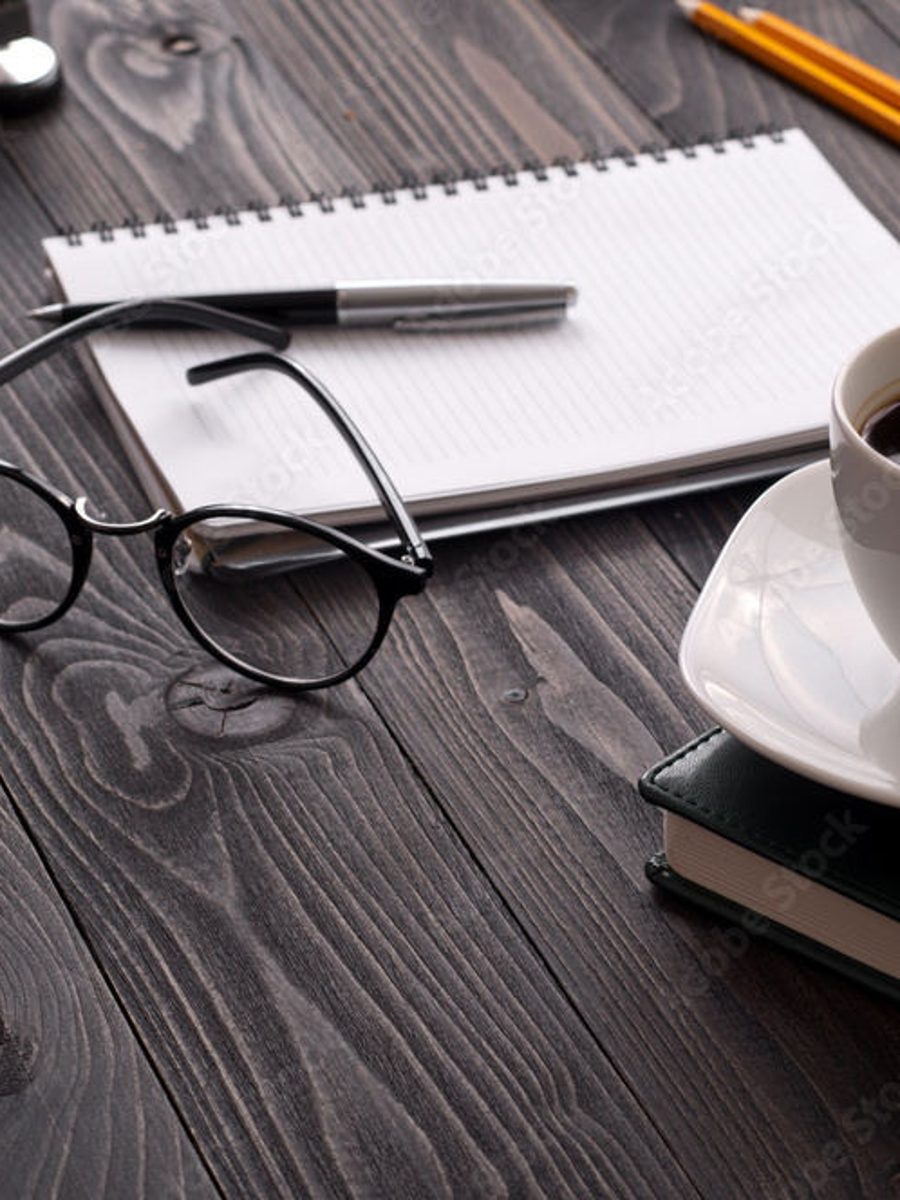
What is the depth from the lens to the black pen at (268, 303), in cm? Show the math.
Opposite edges: (41, 320), (577, 296)
Actual size across the line of sight ≈ 13.1 cm
Size in pixels = √((577 − 41)² + (320 − 296)²) = 537 px
Focal length ≈ 4060 px
Depth = focal length × actual size ÷ size in pixels = 4060 × 13.1 ÷ 537 = 99.0 cm
